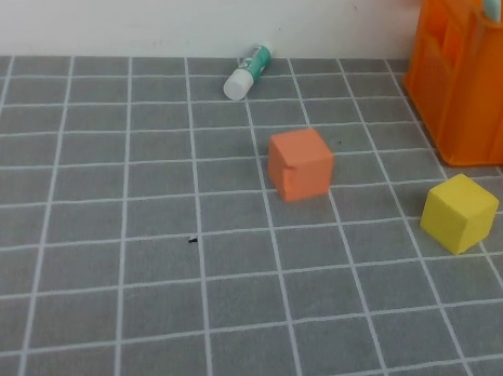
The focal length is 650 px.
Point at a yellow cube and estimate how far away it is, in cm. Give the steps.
Pixel: (459, 213)
Edges: (436, 238), (480, 187)
Size in pixels = sqrt((480 - 436)^2 + (238 - 187)^2) = 67 px
Physical size ≈ 4.8 cm
Distance = focal length * physical size / size in pixels = 650 * 4.8 / 67 = 46.6 cm
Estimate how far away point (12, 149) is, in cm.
48.5
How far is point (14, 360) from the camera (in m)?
0.353
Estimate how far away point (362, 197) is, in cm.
48.7
